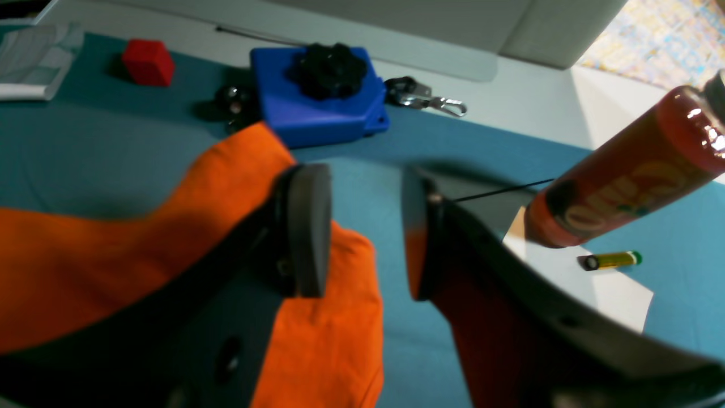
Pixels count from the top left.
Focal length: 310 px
The 3D distance between the red cube near <149, 61> and the surface at <320, 152> comes to 18.8 cm.
The scene depth at the red cube near <149, 61> is 30.0 cm.
Checking the t-shirt near <85, 255> against the battery near <612, 260>, the one with less depth is the t-shirt.
Along the camera's viewing axis, the red bottle near <629, 181> is 21.4 cm out.
